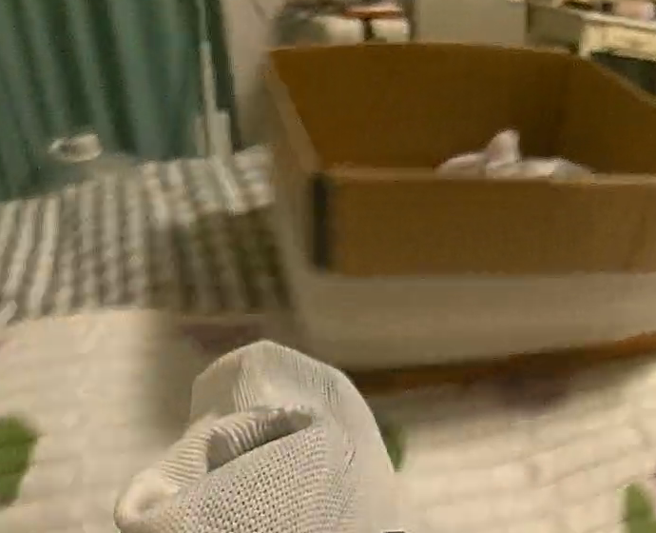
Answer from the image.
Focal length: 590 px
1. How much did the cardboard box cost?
Can't tell from the photo
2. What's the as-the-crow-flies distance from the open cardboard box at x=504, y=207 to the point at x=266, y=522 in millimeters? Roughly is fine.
150
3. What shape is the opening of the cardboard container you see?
Roughly rectangular
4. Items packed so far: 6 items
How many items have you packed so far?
6 items
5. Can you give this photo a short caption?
Open box on a patterned surface
